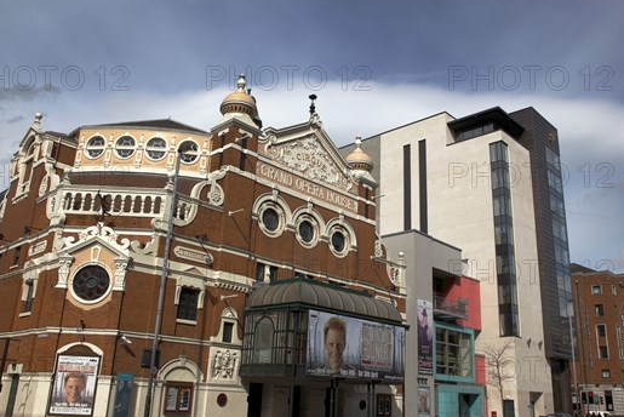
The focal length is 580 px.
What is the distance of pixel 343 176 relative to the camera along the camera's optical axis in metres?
42.3

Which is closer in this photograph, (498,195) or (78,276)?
(78,276)

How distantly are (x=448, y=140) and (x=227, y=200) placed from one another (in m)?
41.2

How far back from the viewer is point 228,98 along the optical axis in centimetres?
3697

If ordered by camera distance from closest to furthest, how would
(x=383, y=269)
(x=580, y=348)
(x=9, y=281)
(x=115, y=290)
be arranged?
(x=115, y=290) < (x=9, y=281) < (x=383, y=269) < (x=580, y=348)

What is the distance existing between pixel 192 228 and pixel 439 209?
131 ft

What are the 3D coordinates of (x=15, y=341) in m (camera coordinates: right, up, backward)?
(-15.55, -6.95, -30.65)

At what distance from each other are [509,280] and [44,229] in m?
44.9

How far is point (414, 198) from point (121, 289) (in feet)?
150

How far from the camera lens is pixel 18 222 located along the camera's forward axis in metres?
35.8

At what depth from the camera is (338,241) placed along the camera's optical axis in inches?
1606

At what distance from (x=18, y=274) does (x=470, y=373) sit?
128 feet

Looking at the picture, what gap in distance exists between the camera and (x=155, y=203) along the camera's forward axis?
104 ft

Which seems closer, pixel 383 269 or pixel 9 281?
pixel 9 281

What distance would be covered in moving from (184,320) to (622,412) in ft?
235

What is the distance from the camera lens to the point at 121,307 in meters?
28.6

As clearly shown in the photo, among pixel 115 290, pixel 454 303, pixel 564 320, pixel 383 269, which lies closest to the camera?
pixel 115 290

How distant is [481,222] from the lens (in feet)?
204

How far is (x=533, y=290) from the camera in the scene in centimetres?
6270

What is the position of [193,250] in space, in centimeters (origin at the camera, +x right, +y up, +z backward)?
(-648, -228, -3173)

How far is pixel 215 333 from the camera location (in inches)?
1246

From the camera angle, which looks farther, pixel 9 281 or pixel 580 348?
pixel 580 348

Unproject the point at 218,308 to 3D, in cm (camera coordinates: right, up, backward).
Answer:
(-515, -553, -3209)
